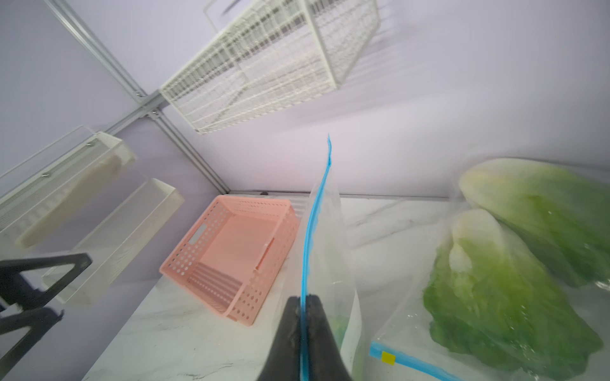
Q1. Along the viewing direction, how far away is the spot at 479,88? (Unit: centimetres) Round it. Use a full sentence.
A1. The estimated depth of the spot at 479,88 from the camera is 29 cm.

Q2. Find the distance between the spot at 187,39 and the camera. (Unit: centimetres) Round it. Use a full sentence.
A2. The spot at 187,39 appears at a camera distance of 45 cm.

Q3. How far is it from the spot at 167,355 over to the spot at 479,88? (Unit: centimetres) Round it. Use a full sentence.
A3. In the real scene, the spot at 167,355 and the spot at 479,88 are separated by 75 cm, point to point.

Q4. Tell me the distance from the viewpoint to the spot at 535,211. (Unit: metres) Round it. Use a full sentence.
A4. The range from the camera to the spot at 535,211 is 0.25 m.

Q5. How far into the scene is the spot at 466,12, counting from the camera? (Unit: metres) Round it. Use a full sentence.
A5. The camera sees the spot at 466,12 at a depth of 0.25 m.

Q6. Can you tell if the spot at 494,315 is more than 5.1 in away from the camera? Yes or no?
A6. Yes

